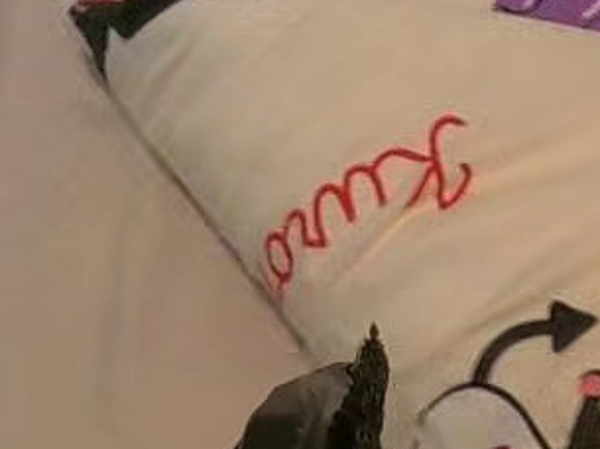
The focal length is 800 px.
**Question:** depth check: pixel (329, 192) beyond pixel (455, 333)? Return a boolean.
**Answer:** True

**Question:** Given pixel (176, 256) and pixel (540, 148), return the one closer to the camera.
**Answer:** pixel (540, 148)

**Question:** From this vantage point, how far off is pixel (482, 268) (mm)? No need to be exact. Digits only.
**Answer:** 288

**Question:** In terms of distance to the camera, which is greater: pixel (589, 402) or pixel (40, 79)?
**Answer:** pixel (40, 79)

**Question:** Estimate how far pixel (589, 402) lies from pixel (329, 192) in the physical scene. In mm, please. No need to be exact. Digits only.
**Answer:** 132

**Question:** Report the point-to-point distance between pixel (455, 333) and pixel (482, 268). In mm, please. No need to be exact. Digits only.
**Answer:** 27

